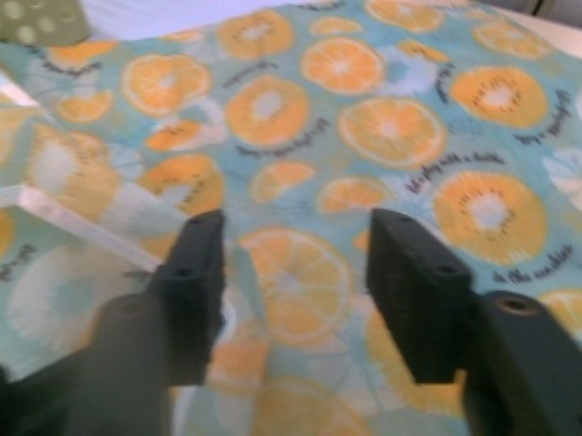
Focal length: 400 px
the surface at (x=366, y=22) depth ... 26.6 centimetres
nearest pick (the surface at (x=377, y=347), the surface at (x=459, y=120)) ... the surface at (x=377, y=347)
camera range gap the surface at (x=171, y=79) over the surface at (x=537, y=304) ... 16.3 centimetres
